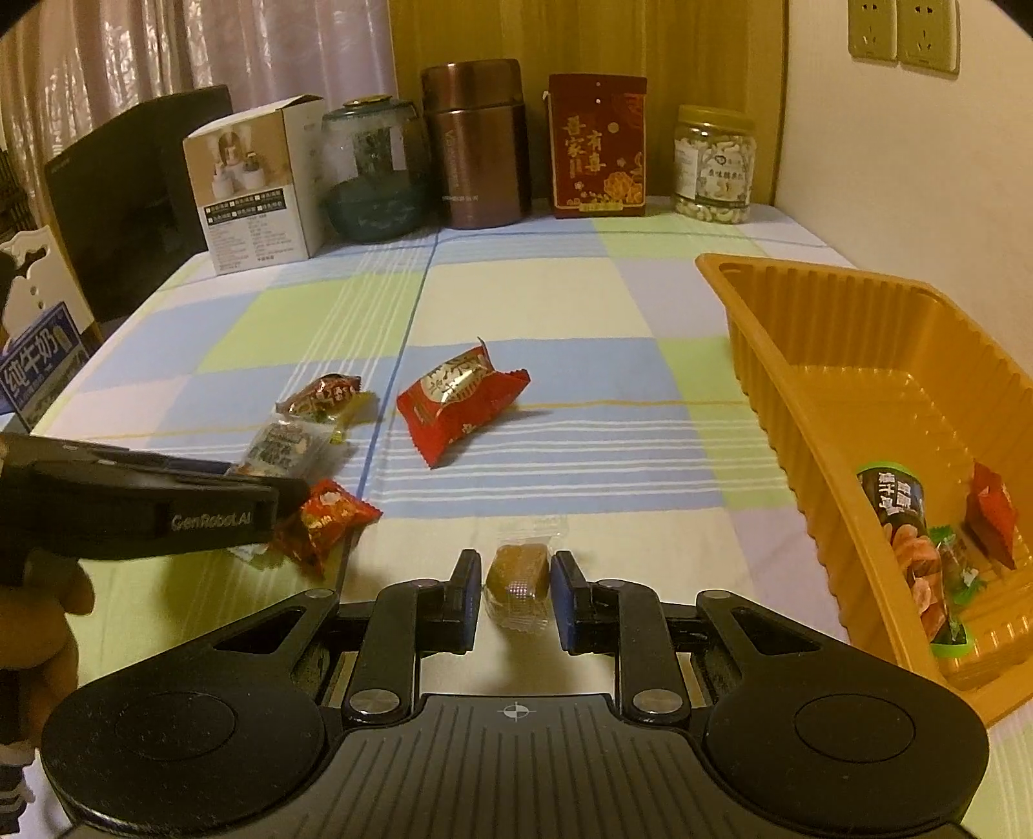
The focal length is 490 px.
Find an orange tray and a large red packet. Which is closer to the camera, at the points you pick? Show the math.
Orange tray: pixel (807, 336), depth ≈ 26.6 cm
Large red packet: pixel (456, 401), depth ≈ 23.7 cm
Comparison: 23.7 < 26.6
Closer to the camera: large red packet
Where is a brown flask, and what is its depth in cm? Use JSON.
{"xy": [475, 142], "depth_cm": 43.3}
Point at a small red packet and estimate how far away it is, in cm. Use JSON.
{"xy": [327, 523], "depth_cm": 19.7}
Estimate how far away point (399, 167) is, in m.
0.448
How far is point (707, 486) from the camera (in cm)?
21.7
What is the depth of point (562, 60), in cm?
44.0
